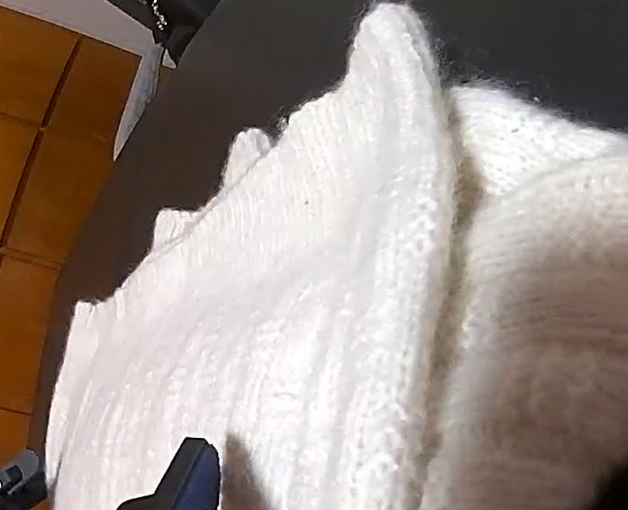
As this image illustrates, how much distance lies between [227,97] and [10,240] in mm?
1167

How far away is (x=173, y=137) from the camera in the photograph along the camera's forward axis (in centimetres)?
51.1

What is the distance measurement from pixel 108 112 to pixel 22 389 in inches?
33.61

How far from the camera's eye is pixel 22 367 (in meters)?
1.224

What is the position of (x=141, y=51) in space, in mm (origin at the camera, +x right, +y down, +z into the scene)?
(-568, -675, 1693)

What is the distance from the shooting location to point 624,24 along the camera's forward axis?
0.414 ft

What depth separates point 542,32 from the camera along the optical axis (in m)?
0.153

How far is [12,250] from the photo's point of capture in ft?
4.258

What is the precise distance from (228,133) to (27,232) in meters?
1.192

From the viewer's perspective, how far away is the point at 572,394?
0.084 metres

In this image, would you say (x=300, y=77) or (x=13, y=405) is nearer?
(x=300, y=77)

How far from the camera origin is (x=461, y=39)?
0.187m

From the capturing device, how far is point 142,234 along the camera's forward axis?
50.0 cm

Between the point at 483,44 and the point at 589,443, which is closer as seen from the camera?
the point at 589,443

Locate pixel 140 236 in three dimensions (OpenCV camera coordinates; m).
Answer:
(-0.163, -0.019, 0.506)

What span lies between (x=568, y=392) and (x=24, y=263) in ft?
4.788

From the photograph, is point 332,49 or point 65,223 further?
point 65,223

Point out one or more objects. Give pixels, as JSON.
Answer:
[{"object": "sweater", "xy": [353, 320]}]
